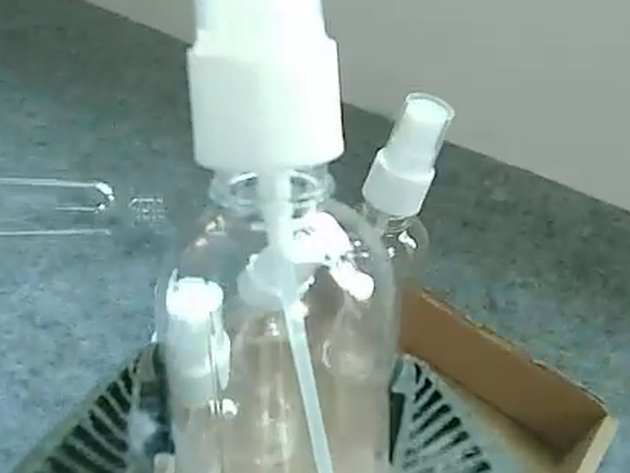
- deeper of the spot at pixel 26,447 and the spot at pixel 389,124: The spot at pixel 389,124
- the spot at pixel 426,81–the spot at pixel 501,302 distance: 16.2 centimetres
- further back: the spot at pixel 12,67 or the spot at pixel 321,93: The spot at pixel 12,67
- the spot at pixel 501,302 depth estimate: 37.2 centimetres
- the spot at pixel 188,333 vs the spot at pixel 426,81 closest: The spot at pixel 188,333
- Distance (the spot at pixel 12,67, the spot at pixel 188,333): 43.3 centimetres
